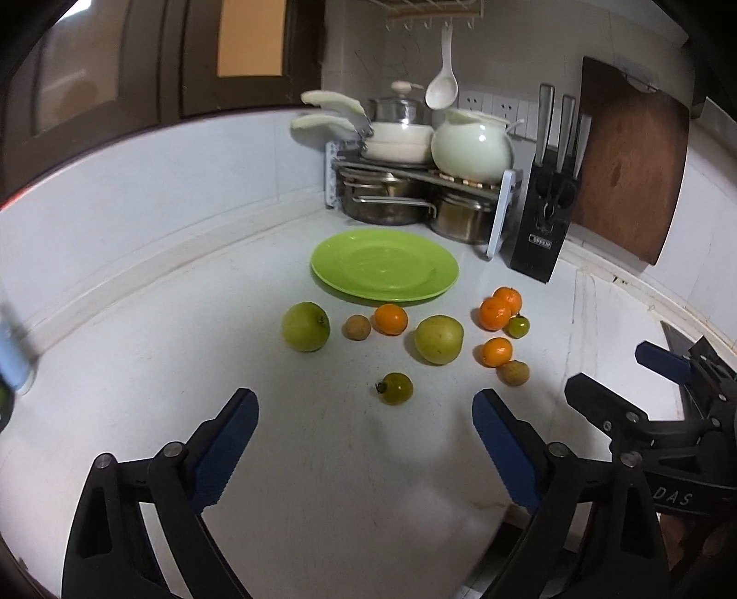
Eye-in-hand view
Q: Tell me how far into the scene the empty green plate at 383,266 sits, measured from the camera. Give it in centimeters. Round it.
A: about 43 centimeters
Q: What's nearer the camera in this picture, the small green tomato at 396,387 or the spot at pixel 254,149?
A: the small green tomato at 396,387
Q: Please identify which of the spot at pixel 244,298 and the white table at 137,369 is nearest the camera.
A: the white table at 137,369
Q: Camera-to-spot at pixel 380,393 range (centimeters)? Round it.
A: about 25 centimeters
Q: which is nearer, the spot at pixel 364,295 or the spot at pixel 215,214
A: the spot at pixel 364,295
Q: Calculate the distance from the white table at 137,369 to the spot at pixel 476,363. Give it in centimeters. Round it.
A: about 38 centimeters
